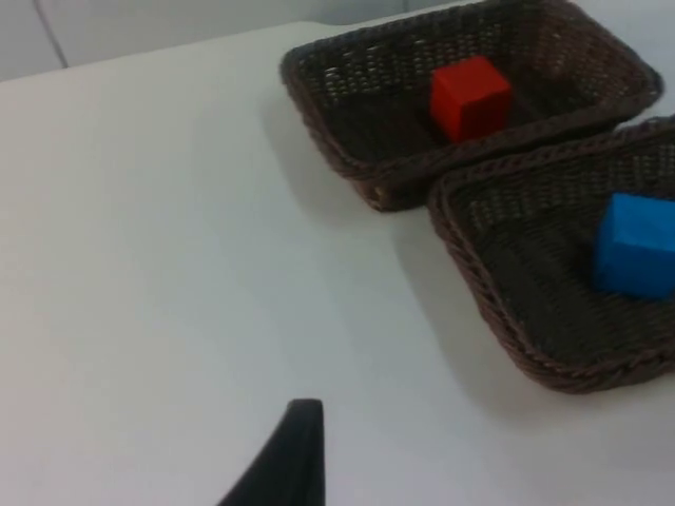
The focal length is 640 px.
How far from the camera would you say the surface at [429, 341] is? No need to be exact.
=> Roughly 46 cm
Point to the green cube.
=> Not in this picture
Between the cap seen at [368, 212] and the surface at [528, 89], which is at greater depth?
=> Not visible
